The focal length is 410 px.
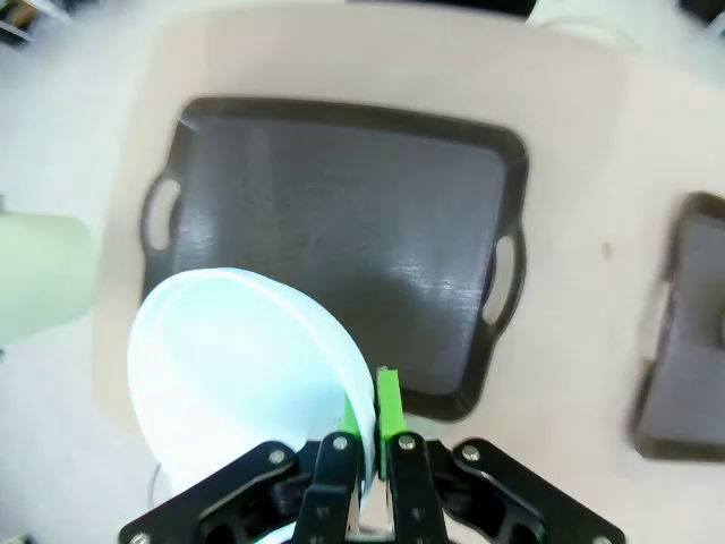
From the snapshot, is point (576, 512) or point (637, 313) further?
point (637, 313)

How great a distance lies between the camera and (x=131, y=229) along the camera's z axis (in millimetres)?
472

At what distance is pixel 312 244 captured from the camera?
0.417 metres

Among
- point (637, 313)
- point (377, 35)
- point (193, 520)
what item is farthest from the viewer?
point (377, 35)

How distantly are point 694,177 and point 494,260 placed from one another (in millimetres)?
256

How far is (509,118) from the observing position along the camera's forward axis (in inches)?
14.85

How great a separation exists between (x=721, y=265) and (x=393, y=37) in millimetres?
441

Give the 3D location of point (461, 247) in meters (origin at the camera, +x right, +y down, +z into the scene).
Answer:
(0.093, -0.031, 0.387)

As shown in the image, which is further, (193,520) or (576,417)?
(576,417)

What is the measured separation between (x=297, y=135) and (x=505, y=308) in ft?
0.913

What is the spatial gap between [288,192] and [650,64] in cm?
43.9

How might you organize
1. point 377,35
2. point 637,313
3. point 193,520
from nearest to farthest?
point 193,520 → point 637,313 → point 377,35

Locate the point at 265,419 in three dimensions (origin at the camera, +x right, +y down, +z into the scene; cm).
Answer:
(-4.4, 6.2, 17.4)

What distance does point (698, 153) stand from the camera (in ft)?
1.085

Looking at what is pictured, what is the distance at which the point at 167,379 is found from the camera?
0.557 ft

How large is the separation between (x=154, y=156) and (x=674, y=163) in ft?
2.008

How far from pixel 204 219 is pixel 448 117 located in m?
0.285

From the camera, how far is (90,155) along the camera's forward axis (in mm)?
517

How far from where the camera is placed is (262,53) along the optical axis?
0.431m

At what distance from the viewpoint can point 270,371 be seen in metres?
0.167

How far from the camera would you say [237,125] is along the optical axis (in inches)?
17.14

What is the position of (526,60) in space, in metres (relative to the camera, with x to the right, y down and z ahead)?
(0.171, -0.232, 0.370)

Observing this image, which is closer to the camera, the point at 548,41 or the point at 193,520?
the point at 193,520
